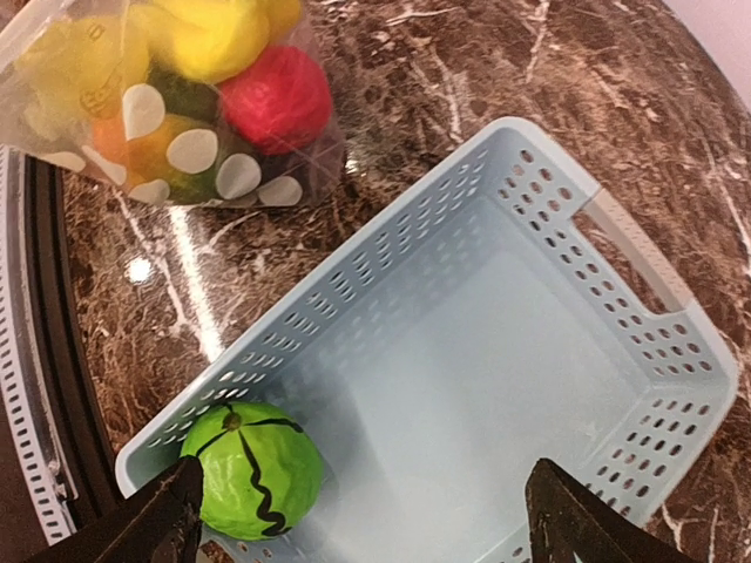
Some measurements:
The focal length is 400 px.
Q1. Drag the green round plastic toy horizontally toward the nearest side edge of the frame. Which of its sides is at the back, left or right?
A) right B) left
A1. A) right

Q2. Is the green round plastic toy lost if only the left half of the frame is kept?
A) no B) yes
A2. A) no

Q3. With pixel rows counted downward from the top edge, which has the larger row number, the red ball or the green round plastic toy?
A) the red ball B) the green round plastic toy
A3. B) the green round plastic toy

